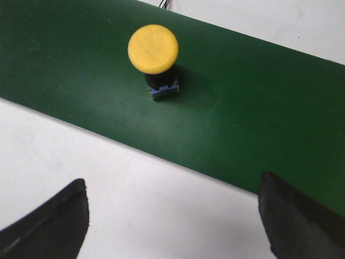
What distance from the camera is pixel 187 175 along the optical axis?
0.320 m

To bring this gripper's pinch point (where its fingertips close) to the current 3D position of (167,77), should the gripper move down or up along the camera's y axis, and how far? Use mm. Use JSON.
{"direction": "up", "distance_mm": 71}

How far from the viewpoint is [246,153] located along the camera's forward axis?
254mm

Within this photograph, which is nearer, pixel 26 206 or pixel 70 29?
pixel 70 29

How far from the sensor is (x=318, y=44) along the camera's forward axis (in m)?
0.338

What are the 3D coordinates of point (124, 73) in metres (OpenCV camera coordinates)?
(-0.048, -0.051, 0.273)

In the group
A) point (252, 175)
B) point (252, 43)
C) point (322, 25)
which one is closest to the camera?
point (252, 175)

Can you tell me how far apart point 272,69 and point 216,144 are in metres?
0.094

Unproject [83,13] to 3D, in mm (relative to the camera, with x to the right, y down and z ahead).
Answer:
(-93, -117, 287)

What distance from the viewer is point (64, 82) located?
0.899ft

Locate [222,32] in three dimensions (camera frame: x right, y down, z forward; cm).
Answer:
(5.3, -9.4, 27.6)

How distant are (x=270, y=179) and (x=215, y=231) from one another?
0.227 m

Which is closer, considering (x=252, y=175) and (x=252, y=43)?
(x=252, y=175)

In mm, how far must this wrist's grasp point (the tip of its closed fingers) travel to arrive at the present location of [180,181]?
206

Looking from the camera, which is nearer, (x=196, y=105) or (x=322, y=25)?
(x=196, y=105)

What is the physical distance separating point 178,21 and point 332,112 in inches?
6.95

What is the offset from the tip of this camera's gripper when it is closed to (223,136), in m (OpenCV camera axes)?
(0.048, -0.019, 0.141)

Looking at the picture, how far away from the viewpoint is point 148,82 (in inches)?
9.12

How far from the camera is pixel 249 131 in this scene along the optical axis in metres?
0.257

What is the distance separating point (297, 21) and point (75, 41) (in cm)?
27.5

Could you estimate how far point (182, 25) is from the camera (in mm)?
279

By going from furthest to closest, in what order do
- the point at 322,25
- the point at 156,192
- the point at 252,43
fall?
the point at 322,25, the point at 156,192, the point at 252,43

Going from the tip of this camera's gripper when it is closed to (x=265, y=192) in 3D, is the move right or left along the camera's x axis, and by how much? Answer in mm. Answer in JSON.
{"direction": "right", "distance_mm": 35}

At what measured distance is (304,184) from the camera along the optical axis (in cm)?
24.7

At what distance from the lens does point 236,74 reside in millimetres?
268

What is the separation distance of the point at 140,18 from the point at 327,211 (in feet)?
0.842

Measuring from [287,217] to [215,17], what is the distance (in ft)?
1.017
